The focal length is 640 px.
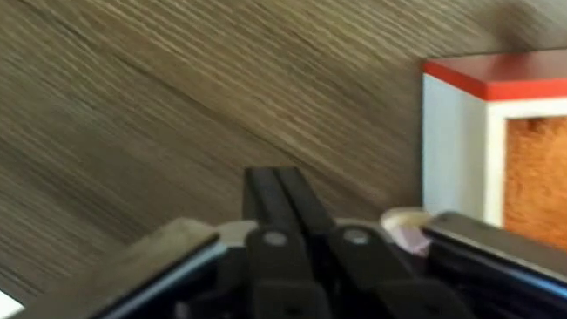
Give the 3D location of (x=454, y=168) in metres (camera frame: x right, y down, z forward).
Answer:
(0.070, 0.004, 0.283)

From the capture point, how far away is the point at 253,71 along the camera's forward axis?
321 millimetres

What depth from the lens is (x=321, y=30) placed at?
0.315 meters

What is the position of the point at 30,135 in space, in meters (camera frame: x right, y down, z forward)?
(-0.137, -0.013, 0.331)

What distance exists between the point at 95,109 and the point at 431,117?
16.7 cm

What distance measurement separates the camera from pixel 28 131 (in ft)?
1.084

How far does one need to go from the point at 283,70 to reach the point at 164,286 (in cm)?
22.1

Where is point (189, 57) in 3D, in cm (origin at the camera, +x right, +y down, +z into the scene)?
(-4.7, -5.1, 31.9)

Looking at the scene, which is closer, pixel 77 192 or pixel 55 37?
pixel 55 37

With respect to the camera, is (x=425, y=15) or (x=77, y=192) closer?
(x=425, y=15)

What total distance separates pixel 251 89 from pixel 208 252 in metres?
0.208

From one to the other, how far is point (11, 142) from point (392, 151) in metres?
0.201

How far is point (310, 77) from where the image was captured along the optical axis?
12.66 inches

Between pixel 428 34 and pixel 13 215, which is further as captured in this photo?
pixel 13 215

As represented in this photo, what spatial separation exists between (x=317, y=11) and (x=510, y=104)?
110 millimetres

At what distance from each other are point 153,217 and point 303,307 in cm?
25.7

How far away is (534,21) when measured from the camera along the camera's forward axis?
12.34 inches

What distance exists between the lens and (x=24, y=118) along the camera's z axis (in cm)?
32.8

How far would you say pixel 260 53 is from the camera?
0.318m

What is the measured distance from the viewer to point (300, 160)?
0.334 metres

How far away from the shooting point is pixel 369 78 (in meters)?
0.322
